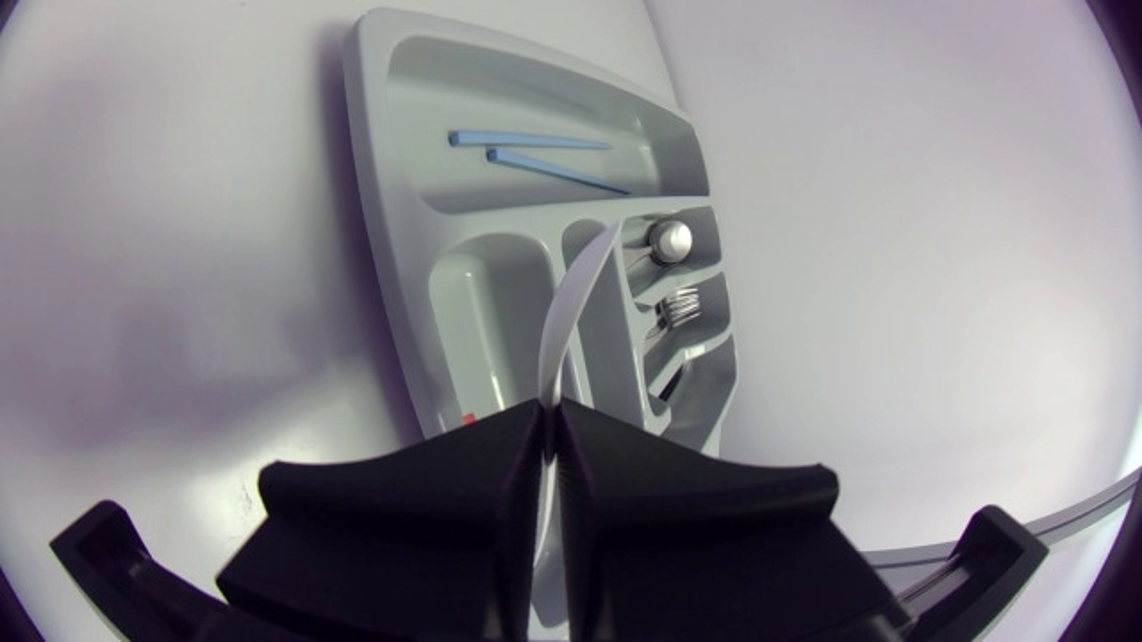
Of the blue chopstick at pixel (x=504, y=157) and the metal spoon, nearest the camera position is the blue chopstick.
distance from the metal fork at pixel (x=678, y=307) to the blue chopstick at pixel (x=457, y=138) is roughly 28 centimetres
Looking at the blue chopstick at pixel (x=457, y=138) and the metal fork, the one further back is the metal fork.
